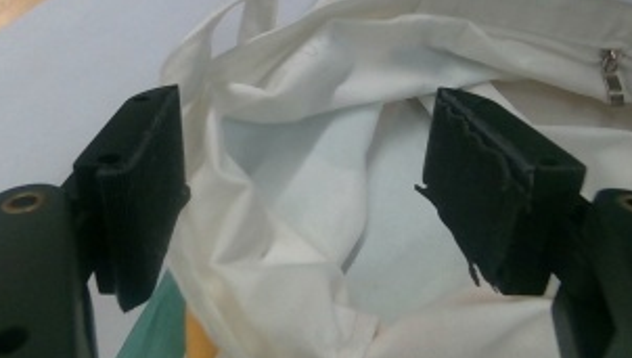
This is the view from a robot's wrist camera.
The front-to-back separation from the point at [224, 214] back to the point at [367, 204] is 0.081 m.
The 3D distance between the point at [296, 317] and the point at [367, 204] comes to 0.112 m.
As the crow flies, the point at [224, 214] to the point at [402, 275] is 0.108 m.
When the point at [17, 72] and the point at [329, 126] are compared by distance to the camera, the closer is the point at [329, 126].
The z-distance from the camera to the point at [402, 275] is 0.243 m.
Measured in 3D, the distance from the point at [329, 126] to the point at [95, 237] is 0.184 m.
